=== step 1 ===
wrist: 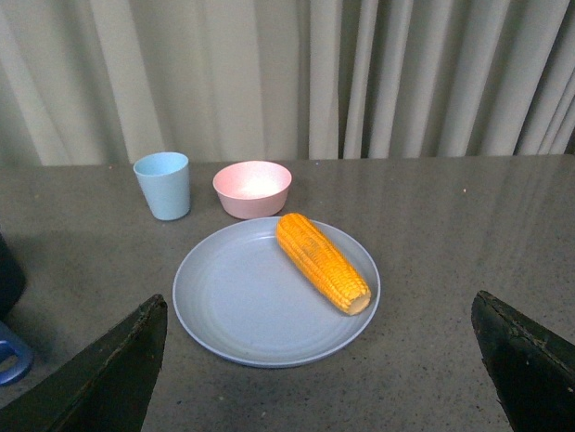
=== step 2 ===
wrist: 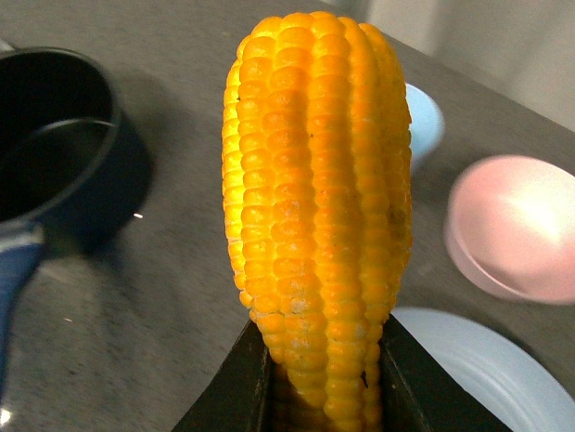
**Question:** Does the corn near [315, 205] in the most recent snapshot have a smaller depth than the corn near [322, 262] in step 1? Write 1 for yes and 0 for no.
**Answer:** 1

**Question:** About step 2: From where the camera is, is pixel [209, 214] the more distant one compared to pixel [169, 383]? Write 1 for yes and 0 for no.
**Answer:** 1

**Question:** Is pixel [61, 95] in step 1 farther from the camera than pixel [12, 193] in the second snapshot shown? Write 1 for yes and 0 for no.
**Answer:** 1

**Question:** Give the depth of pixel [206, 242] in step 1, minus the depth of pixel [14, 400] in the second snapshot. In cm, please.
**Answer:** 20.1 cm.

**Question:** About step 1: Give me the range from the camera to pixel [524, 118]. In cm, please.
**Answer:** 69.4 cm.

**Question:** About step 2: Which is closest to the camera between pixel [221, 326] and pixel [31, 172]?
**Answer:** Pixel [221, 326].

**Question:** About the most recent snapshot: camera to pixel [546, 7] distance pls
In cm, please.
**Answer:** 33.3 cm.

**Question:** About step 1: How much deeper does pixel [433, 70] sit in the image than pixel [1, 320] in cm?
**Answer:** 24.9 cm.

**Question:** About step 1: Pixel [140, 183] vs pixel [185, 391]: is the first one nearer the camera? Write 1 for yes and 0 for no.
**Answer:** 0

